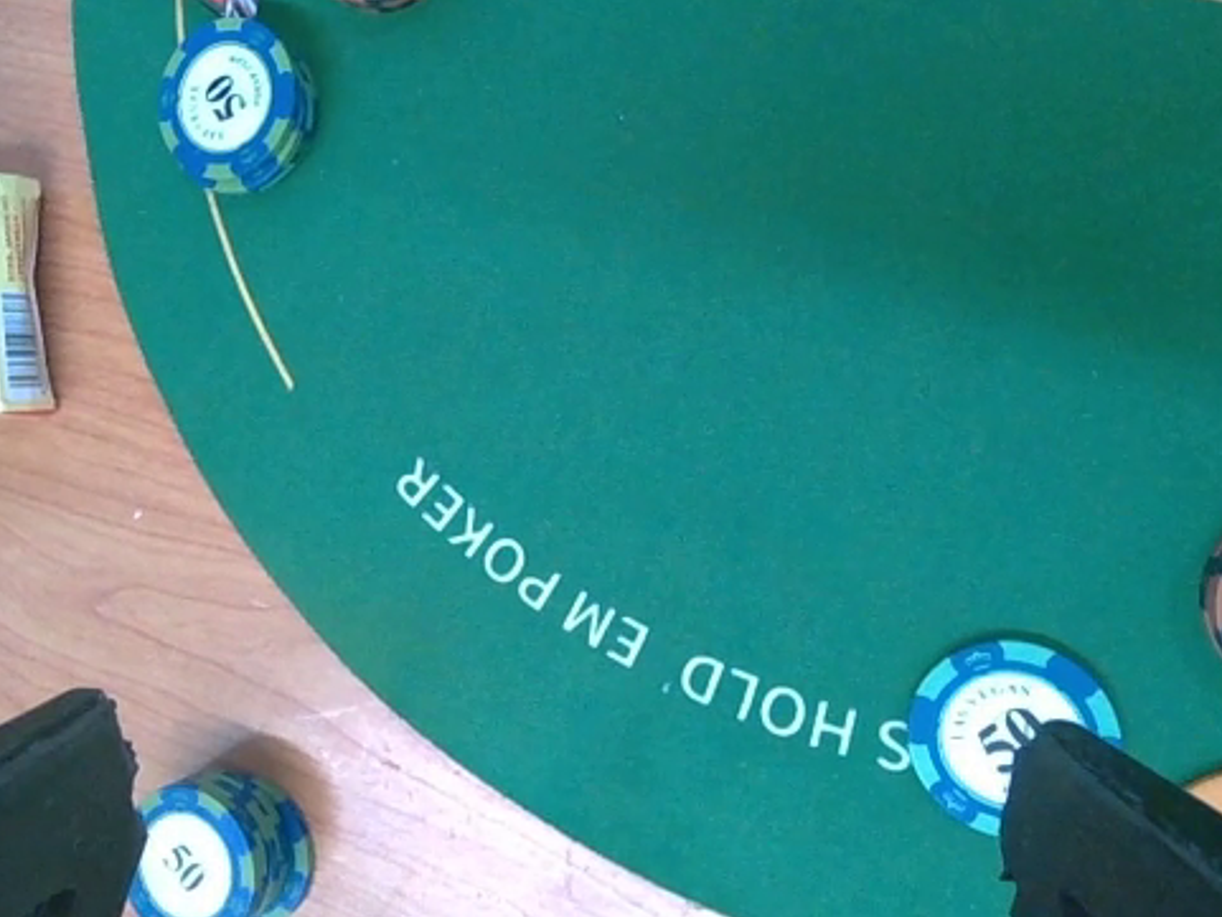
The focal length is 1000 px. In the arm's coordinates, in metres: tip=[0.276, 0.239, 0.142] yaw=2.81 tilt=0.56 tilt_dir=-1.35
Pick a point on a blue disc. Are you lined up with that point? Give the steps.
Blue disc: pixel (984, 699)
Spot straight below the gripper: (763, 578)
Error right in the image ≈ 0.046 m
Error up in the image ≈ -0.022 m
Image right, in the arm's axes = (cos(yaw), sin(yaw)) = (cos(2.81), sin(2.81)) = (-0.946, 0.326)
Image up, in the arm's axes = (-sin(yaw), cos(yaw)) = (-0.326, -0.946)
Move = error right * image right + error up * image up = 0.046 * (-0.946, 0.326) + (-0.022) * (-0.326, -0.946) = (-0.036, 0.036) m
Goal = tip + move = (0.276, 0.239) + (-0.036, 0.036) = (0.240, 0.275) m
Distance to move = sqrt((-0.036)^2 + 0.036^2) = 0.051 m
Lined up (within 0.02 m)? 0.051 >= 0.02, so no
